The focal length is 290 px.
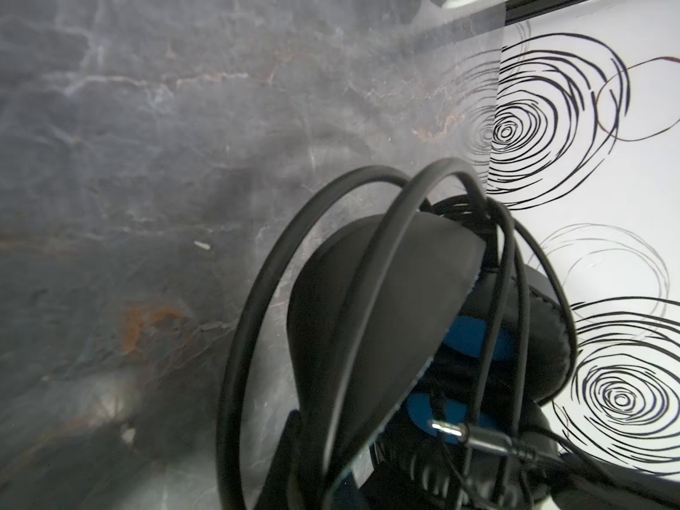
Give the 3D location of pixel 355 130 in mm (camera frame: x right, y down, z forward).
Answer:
(7, -63, 157)

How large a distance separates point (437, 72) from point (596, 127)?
483 millimetres

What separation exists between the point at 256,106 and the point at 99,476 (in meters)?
0.112

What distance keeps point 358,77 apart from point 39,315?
0.527 ft

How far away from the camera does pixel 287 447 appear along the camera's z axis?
0.240 feet

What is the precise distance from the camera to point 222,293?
0.093 m

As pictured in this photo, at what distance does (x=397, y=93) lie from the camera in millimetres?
199

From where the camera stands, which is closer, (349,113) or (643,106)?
(349,113)

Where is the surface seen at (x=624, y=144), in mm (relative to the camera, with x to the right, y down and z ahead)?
(487, -178, 550)

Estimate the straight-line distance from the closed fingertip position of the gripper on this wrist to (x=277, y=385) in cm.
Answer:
3.4

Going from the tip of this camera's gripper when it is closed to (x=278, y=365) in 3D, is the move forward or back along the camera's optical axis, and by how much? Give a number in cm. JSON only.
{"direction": "forward", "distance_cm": 2.8}

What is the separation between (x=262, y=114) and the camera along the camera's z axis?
10.1 cm

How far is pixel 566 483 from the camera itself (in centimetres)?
13.2

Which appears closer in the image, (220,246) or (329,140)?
(220,246)

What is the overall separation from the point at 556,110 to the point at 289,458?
29.18 inches

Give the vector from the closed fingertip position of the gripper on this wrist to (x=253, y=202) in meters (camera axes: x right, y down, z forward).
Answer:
(-0.021, -0.070, 0.009)

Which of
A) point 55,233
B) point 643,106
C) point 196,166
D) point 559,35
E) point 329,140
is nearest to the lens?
point 55,233

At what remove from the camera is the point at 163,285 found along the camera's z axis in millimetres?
76

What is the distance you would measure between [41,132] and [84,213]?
0.054 ft

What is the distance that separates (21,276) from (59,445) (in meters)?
0.038

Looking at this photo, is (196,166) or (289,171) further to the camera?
(289,171)

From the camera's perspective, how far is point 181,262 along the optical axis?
0.080m

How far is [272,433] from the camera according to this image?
12.2 cm

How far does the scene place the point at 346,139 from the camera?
151mm

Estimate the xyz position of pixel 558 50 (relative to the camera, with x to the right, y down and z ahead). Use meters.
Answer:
(0.410, -0.364, 0.595)

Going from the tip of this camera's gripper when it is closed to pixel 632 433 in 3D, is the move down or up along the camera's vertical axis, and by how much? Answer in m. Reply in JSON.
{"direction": "down", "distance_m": 0.238}

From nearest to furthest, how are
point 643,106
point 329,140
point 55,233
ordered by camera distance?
point 55,233
point 329,140
point 643,106
